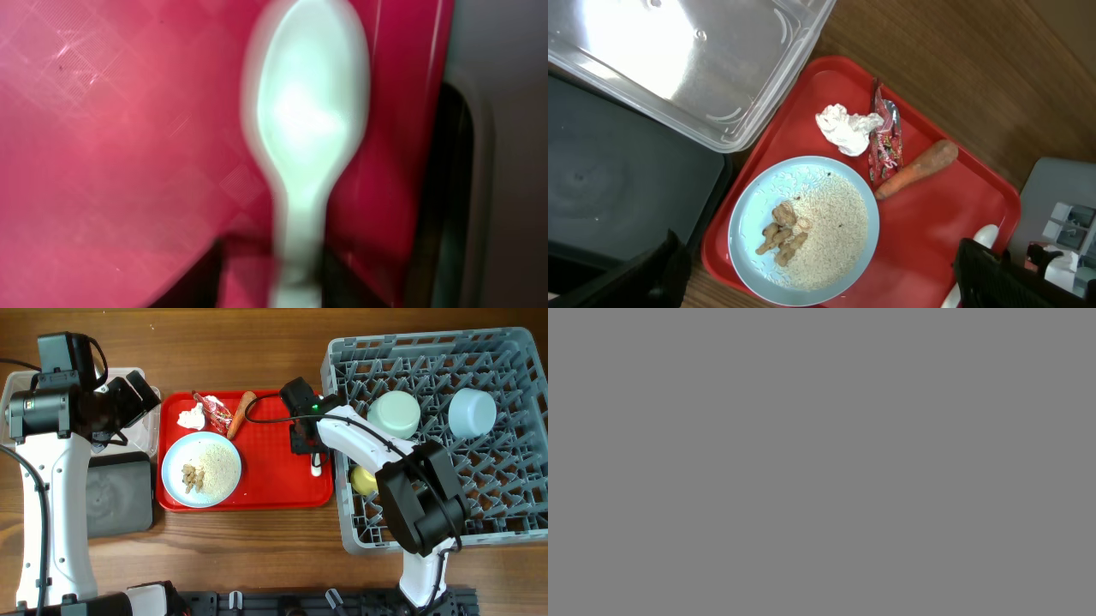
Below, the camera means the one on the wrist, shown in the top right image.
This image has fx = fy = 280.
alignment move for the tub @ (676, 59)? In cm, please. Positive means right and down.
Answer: [-15.5, -3.4]
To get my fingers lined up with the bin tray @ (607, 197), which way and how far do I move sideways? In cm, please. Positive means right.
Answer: -22.3
